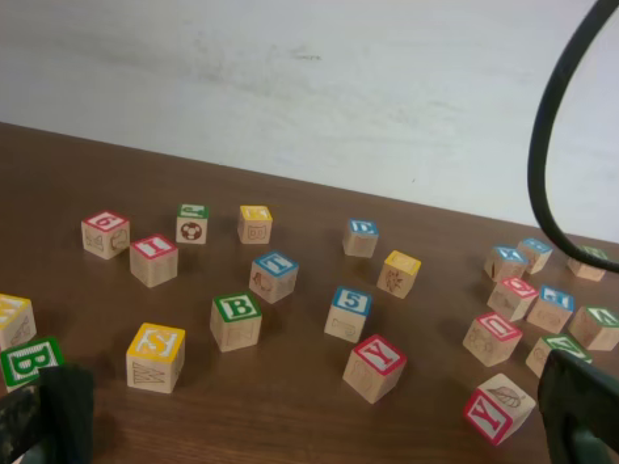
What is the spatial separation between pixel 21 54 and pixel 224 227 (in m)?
0.38

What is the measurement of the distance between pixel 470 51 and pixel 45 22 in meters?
0.54

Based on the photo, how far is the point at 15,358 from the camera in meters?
0.24

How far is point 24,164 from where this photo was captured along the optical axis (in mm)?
514

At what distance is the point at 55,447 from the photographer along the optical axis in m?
0.07

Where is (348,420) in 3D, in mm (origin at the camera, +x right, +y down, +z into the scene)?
(26, 128, 289)

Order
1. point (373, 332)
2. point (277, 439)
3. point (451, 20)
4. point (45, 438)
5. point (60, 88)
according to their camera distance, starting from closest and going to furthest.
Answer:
point (45, 438) → point (277, 439) → point (373, 332) → point (451, 20) → point (60, 88)

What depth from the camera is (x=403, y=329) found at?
38.1 cm

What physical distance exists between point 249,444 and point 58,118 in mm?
556

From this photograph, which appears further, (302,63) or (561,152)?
(561,152)

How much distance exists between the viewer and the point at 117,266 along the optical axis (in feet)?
1.25

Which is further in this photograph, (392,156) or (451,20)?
(392,156)

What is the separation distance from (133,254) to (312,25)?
35.6cm

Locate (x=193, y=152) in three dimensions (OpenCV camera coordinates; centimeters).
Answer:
(-16.9, -11.5, 61.7)

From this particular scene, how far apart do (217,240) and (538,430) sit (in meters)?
0.40

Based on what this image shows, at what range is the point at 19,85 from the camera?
0.58 meters

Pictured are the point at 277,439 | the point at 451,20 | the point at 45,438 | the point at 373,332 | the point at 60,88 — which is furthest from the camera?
the point at 60,88

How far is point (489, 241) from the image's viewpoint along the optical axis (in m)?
0.57

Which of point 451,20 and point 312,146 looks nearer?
point 451,20

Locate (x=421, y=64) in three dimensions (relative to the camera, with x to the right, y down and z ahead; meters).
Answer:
(0.142, -0.212, 0.541)

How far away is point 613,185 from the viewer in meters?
0.60

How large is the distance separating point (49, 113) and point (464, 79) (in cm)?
57.4

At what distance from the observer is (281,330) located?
0.35 metres
